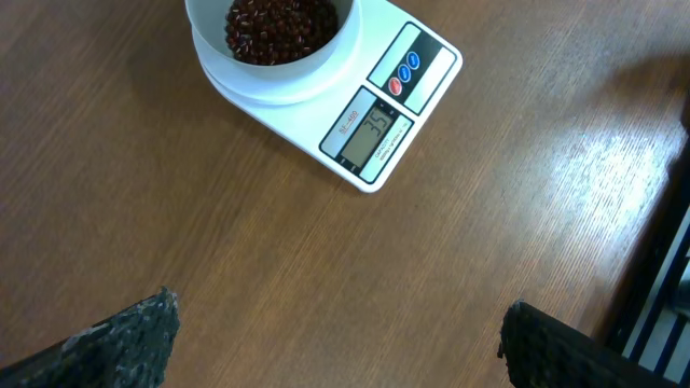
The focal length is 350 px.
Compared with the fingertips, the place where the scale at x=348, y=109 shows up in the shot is higher.
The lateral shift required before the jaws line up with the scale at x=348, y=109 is 0.003 m to the right.
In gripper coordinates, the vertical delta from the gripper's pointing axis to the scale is 0.007 m up.
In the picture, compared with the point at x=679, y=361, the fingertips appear higher.
